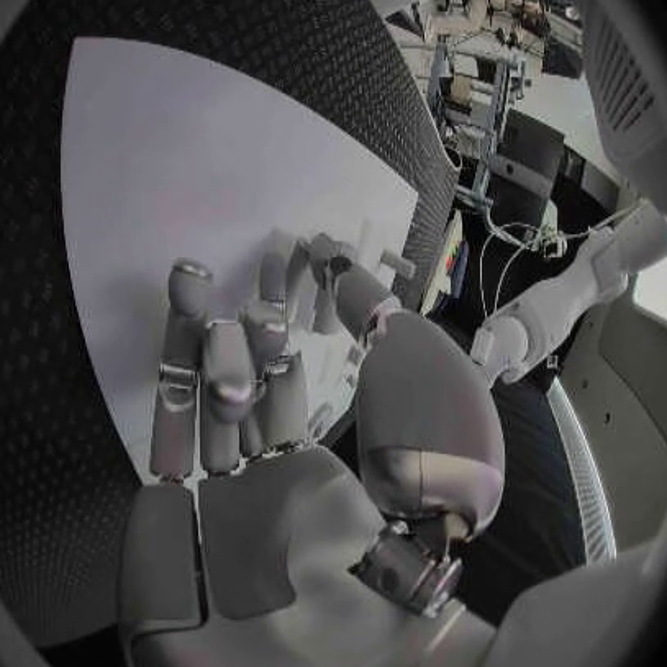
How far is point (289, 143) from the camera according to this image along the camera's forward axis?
0.108 metres

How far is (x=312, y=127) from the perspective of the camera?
4.50 inches

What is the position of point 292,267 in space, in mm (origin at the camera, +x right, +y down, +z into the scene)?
(-27, -35, 143)

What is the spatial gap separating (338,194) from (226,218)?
0.094 metres

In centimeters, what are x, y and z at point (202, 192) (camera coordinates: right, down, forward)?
(-6.1, -5.3, 8.3)

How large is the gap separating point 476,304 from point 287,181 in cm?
242.6

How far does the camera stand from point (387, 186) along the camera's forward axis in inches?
8.53

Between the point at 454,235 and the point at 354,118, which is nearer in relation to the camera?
the point at 354,118

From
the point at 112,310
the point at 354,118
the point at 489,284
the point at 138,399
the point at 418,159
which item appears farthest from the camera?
the point at 489,284

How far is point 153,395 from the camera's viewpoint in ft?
0.334

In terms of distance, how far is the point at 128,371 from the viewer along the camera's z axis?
3.28 inches

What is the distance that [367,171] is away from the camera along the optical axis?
0.178 metres

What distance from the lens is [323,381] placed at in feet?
0.969

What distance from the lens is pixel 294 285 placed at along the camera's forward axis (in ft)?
0.496

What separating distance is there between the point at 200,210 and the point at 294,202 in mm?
62

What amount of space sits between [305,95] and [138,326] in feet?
0.468

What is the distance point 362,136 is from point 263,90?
0.106 meters

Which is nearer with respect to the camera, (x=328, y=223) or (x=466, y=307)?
(x=328, y=223)

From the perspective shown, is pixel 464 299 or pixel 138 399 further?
pixel 464 299

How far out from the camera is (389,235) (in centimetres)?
26.9

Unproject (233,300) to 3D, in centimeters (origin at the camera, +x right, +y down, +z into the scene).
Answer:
(-6.1, -1.6, 12.5)

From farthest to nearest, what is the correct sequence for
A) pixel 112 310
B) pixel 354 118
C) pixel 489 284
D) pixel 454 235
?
1. pixel 489 284
2. pixel 454 235
3. pixel 354 118
4. pixel 112 310

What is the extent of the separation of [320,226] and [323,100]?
7.4cm
